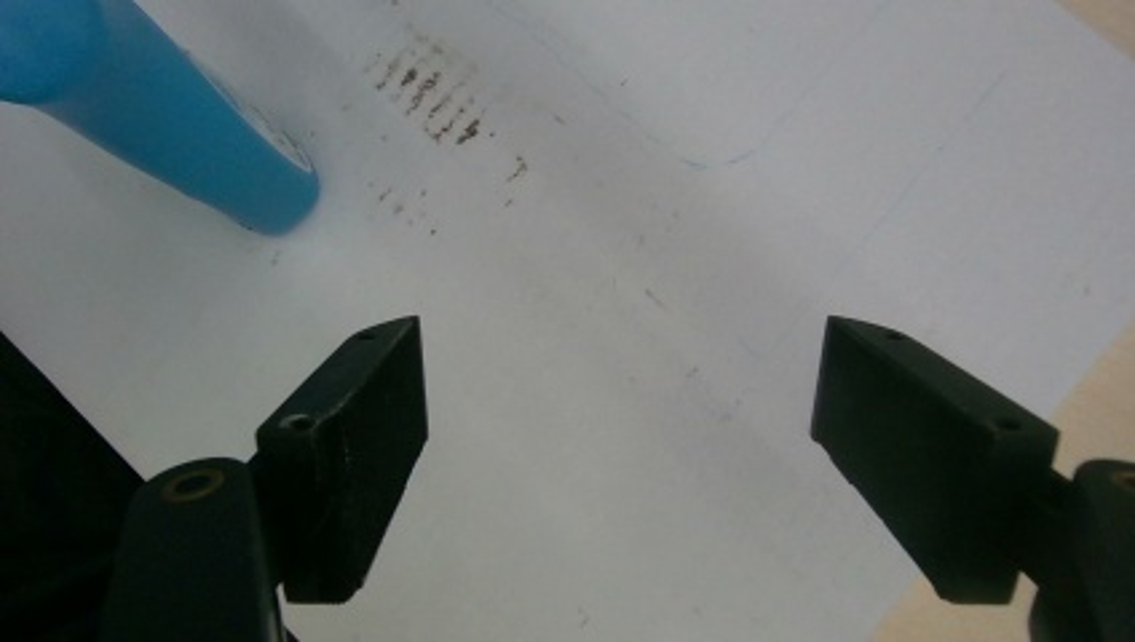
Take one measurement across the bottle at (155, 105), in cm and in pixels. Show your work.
True size ≈ 4.1 cm
Edge pixels: (127, 162), (183, 52)
Size in pixels = √((183 - 127)² + (162 - 52)²) = 123 px
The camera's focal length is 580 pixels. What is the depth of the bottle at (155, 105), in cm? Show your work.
Depth = focal length · true size / size in pixels = 580 · 4.1 / 123 = 19.3 cm
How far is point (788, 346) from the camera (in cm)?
28.4
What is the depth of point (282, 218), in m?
0.277
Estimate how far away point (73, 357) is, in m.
0.293
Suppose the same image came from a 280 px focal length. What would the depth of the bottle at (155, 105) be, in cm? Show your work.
Depth = focal length · true size / size in pixels = 280 · 4.1 / 123 = 9.3 cm
